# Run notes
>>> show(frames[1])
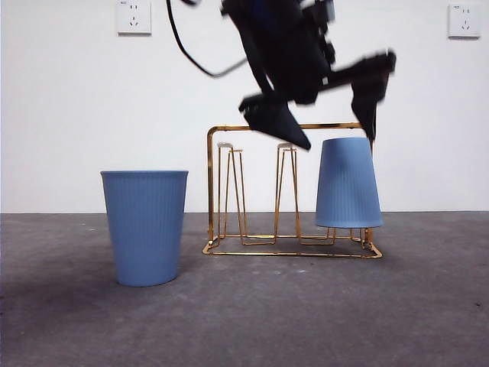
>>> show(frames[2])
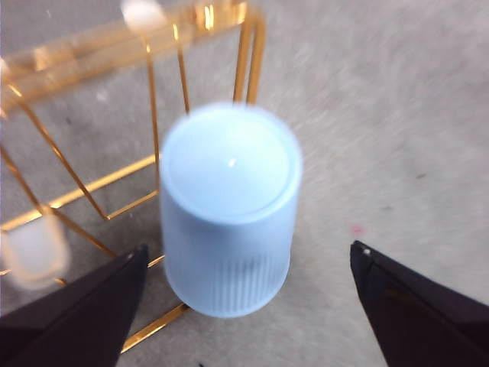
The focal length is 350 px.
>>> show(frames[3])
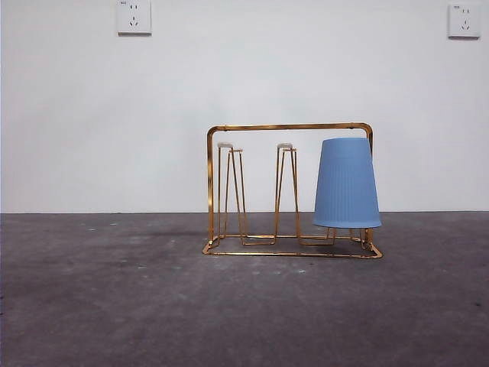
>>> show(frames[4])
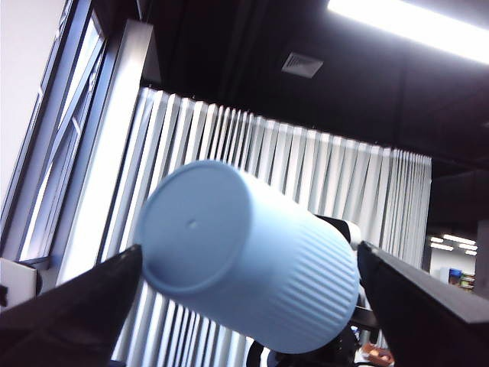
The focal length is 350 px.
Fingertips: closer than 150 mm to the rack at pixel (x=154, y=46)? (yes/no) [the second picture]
yes
